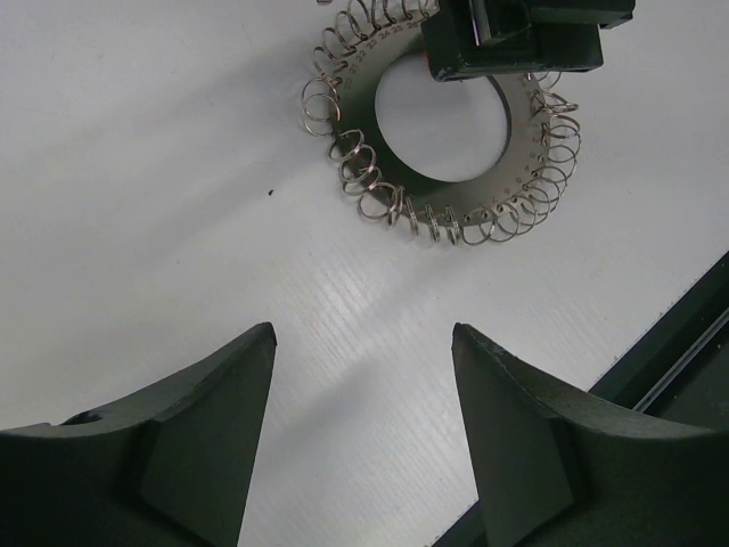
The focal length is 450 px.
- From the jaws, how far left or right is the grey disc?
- Estimate: 0.8 inches to the right.
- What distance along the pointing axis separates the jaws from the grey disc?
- Around 7.9 inches to go.
